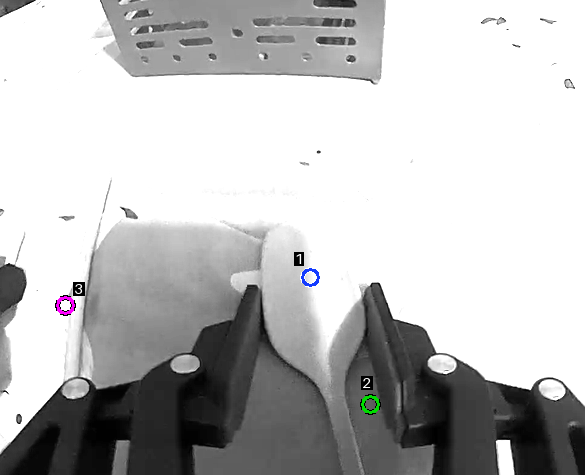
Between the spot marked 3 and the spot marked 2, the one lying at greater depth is the spot marked 3.
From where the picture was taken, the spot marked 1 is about 11.5 centimeters away.
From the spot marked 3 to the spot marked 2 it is 12.2 centimeters.
